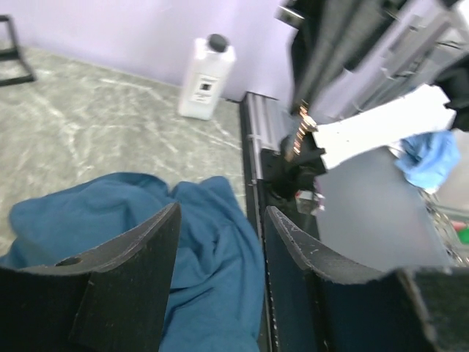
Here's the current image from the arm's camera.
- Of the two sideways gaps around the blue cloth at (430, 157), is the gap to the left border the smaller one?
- no
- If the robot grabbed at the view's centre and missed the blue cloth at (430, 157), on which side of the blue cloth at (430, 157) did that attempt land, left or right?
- left
